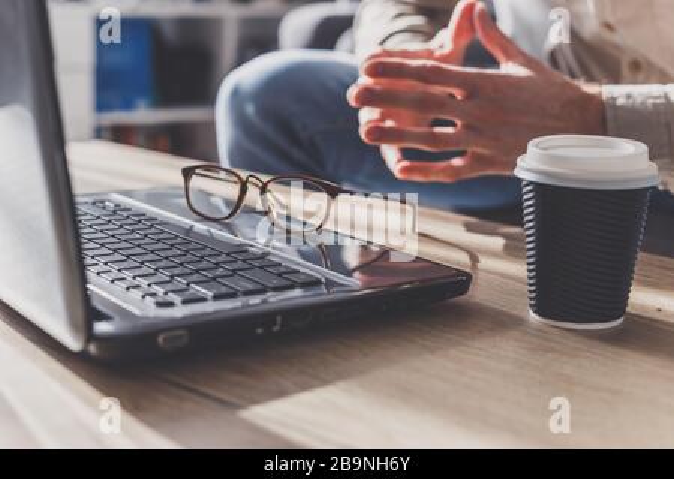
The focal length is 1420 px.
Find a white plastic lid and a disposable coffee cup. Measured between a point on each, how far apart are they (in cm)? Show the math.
White plastic lid: pixel (587, 162), depth ≈ 85.0 cm
Disposable coffee cup: pixel (583, 226), depth ≈ 86.3 cm
Offset across the image ≈ 3.9 cm
Depth offset = 86.3 − 85.0 = 1.3 cm
Straight-line distance = √(offset across the image² + depth offset²) = √(3.9² + 1.3²) = 4.1 cm
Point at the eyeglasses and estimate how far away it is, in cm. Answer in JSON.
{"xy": [273, 196], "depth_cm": 107.6}
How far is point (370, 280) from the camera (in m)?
0.891
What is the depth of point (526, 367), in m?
0.824
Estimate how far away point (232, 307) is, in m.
0.808
